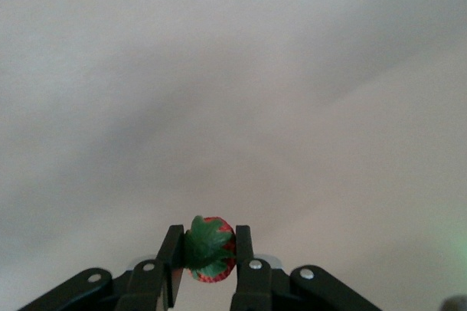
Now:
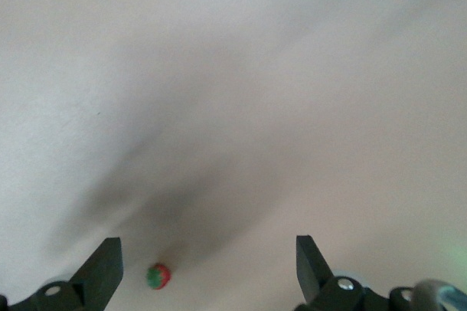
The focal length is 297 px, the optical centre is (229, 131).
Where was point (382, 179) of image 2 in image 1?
[413, 129]
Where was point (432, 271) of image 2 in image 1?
[448, 257]
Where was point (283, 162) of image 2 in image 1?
[297, 86]
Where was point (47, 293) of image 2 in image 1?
on the gripper
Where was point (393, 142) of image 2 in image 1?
[436, 81]
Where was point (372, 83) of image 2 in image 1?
out of view
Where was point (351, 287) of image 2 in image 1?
on the gripper
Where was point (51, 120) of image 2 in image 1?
out of view
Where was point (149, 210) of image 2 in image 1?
[120, 128]
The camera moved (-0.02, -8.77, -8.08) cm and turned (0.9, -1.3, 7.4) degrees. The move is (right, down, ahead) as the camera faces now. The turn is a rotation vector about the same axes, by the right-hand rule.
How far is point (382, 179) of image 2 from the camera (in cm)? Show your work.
In image 1: (413, 129)
Lens distortion: small
Corrected for the turn = (413, 129) rotated by (-0.9, 1.3, -7.4) degrees = (421, 109)
Disparity in y = 109 - 179 = -70 px
Pixels from centre = 109 - 131 = -22 px
Depth = (focal length · move down - pixels from centre · move ahead) / disparity = (297 · (-8.77) - (-22) · (-8.08)) / (-70) = (-2604.69 - 177.76) / (-70) = -2782.45 / (-70) = 39.7 cm
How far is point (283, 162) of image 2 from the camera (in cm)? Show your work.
In image 1: (297, 86)
Lens distortion: small
Corrected for the turn = (297, 86) rotated by (-0.9, 1.3, -7.4) degrees = (298, 82)
Disparity in y = 82 - 162 = -80 px
Pixels from centre = 82 - 131 = -49 px
Depth = (focal length · move down - pixels from centre · move ahead) / disparity = (297 · (-8.77) - (-49) · (-8.08)) / (-80) = (-2604.69 - 395.92) / (-80) = -3000.61 / (-80) = 37.5 cm
